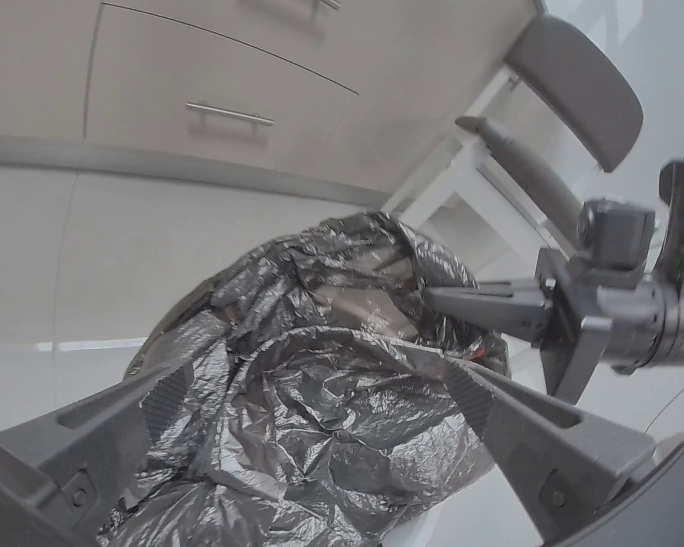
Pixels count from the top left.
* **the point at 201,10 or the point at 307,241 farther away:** the point at 201,10
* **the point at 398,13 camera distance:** 32.8 cm
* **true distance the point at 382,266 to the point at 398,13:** 45.8 cm
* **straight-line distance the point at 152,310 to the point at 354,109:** 52.4 cm
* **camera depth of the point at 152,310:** 35.2 cm
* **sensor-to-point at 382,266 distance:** 18.3 cm
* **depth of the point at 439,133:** 66.5 cm
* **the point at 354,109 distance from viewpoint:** 48.7 cm
